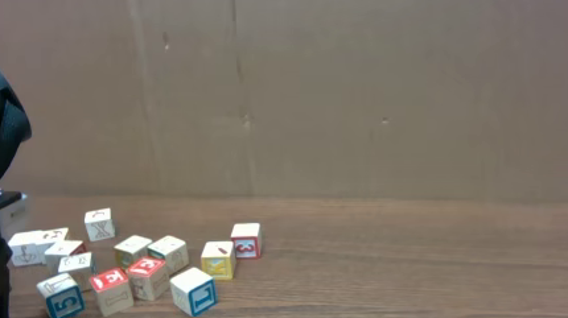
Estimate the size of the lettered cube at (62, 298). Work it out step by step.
Real span ≈ 4.1 cm
Opposite edges: (53, 278), (70, 316)
Apparent span = √((70 − 53)² + (316 − 278)²) = 42 px
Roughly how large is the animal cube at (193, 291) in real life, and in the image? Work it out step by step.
Real span ≈ 4.1 cm
Opposite edges: (175, 302), (213, 281)
Apparent span = √((213 − 175)² + (302 − 281)²) = 43 px
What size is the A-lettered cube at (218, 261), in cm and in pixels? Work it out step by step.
Real span ≈ 3.9 cm
Opposite edges: (218, 242), (218, 279)
Apparent span = 279 − 242 = 37 px
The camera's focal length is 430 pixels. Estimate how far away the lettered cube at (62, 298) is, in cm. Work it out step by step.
Depth = focal length × real span ÷ apparent span = 430 × 4.1 ÷ 42 = 42.0 cm
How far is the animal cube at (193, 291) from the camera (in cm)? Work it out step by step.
Depth = focal length × real span ÷ apparent span = 430 × 4.1 ÷ 43 = 41.0 cm
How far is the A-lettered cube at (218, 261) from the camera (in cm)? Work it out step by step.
Depth = focal length × real span ÷ apparent span = 430 × 3.9 ÷ 37 = 45.3 cm
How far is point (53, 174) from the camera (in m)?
0.70
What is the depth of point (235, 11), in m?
0.54
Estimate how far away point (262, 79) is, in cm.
57.2
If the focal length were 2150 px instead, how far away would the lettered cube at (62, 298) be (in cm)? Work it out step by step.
Depth = focal length × real span ÷ apparent span = 2150 × 4.1 ÷ 42 = 209.9 cm
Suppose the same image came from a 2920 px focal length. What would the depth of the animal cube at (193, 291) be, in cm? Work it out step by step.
Depth = focal length × real span ÷ apparent span = 2920 × 4.1 ÷ 43 = 278.4 cm
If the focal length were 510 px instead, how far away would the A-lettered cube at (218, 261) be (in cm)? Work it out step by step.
Depth = focal length × real span ÷ apparent span = 510 × 3.9 ÷ 37 = 53.8 cm
